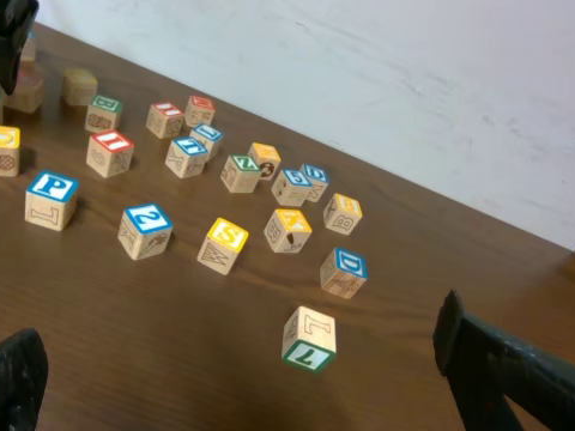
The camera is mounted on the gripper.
the yellow-faced cube at (227, 237) est. width (centimeters) = 3
depth reading for the pale-sided cube at (309, 346) (centimeters) = 27
the yellow-faced cube at (227, 237) camera depth (centimeters) = 32
the yellow-faced cube at (227, 237) long side (centimeters) = 4
